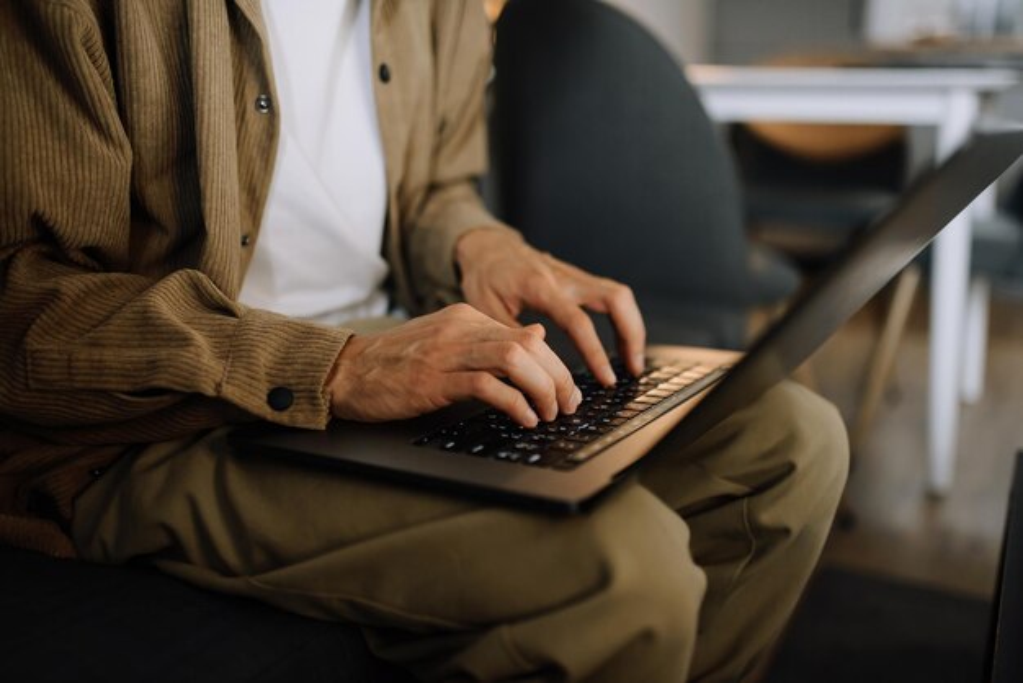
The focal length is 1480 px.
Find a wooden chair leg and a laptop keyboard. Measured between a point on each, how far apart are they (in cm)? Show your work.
Wooden chair leg: pixel (884, 353), depth ≈ 254.9 cm
Laptop keyboard: pixel (580, 425), depth ≈ 120.5 cm
Offset across the image ≈ 58.7 cm
Depth offset = 254.9 - 120.5 = 134.4 cm
Distance = sqrt(offset across the image^2 + depth offset^2) = sqrt(58.7^2 + 134.4^2) = 146.7 cm
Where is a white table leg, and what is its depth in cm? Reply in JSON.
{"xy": [947, 311], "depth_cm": 224.0}
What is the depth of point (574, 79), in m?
1.869
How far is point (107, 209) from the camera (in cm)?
125.6
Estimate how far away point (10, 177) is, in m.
1.213
